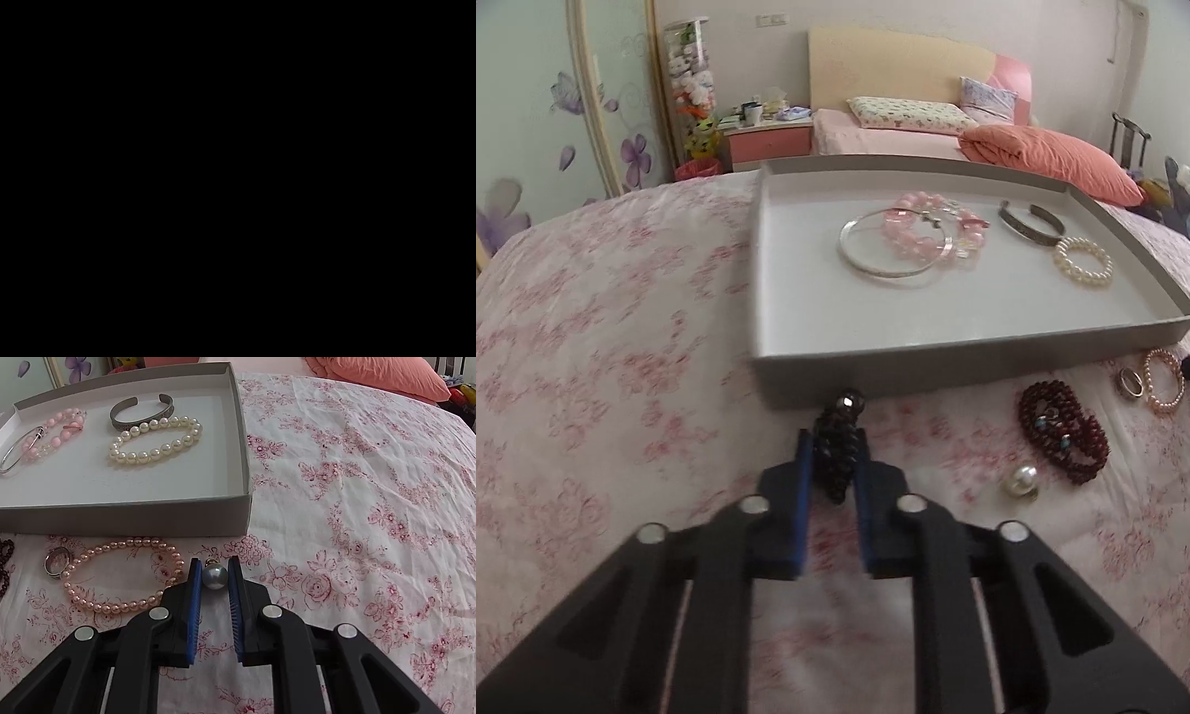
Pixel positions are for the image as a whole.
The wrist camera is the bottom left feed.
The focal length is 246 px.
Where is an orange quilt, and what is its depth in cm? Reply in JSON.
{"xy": [373, 362], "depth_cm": 74.0}
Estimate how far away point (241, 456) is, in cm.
14.7
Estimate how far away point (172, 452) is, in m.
0.19
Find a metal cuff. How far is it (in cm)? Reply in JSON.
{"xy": [139, 413], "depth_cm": 23.6}
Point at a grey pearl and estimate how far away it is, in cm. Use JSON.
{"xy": [215, 576], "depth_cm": 11.5}
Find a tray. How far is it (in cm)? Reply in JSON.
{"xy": [96, 520], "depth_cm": 12.6}
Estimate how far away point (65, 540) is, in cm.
14.2
